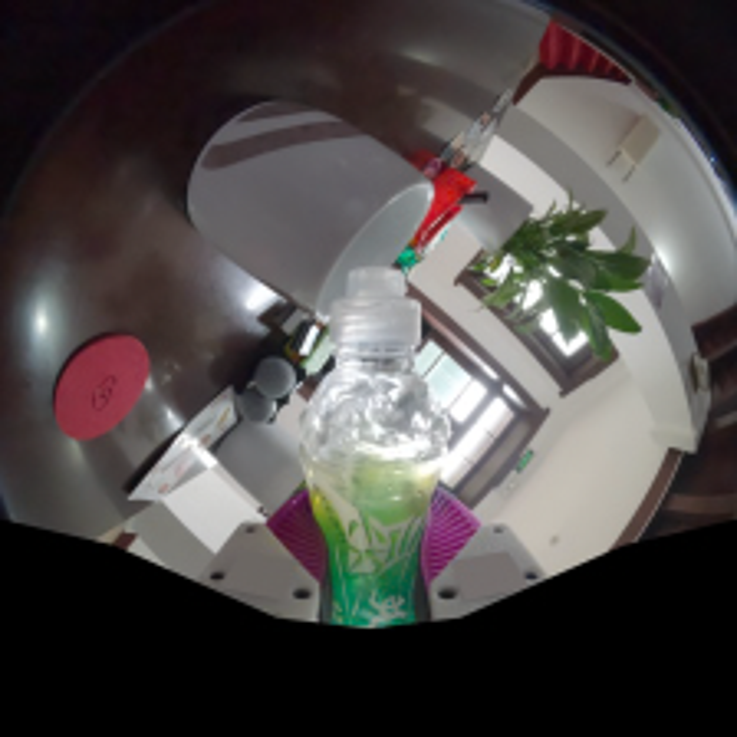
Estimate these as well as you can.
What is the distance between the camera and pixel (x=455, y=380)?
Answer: Depth: 3.33 meters.
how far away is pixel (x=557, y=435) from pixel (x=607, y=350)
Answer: I get 3.10 meters.
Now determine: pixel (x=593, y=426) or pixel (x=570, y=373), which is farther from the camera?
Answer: pixel (x=570, y=373)
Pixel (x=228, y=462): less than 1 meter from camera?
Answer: yes
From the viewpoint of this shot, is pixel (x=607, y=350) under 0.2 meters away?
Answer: no
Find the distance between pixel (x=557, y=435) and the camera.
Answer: Maybe 2.88 meters.
